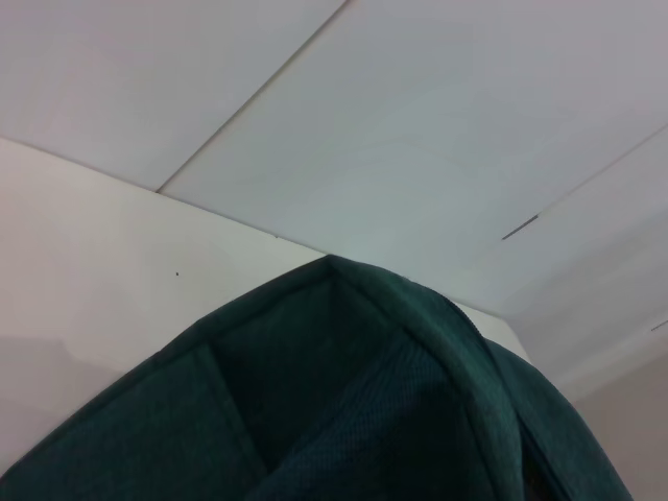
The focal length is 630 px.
Estimate the true distance between the point at (x=65, y=140) and the point at (x=446, y=141). Measure in centimeters.
Answer:
27.7 cm
How far is the point at (x=343, y=16) located from the point at (x=338, y=120)? Measure in centimeters.
Answer:
8.4 cm
Using depth, how far is the point at (x=188, y=48) from the point at (x=339, y=16)? Measure in centimeters.
Answer:
8.8 cm
please estimate depth for the point at (x=21, y=135)
Measure in centimeters.
Answer:
36.1 cm
Find the distance between the point at (x=446, y=141) and the camera. Measure in centimeters.
Answer:
49.9 cm
What depth does the camera see the point at (x=65, y=140) at? Measure in centimeters.
Answer:
37.4 cm
Please verify whether the lens is less than 20 cm from the point at (x=339, y=16).
Answer:
no
Is the distance from the camera to the point at (x=338, y=120) greater than the distance to the point at (x=343, y=16)?
Answer:
yes
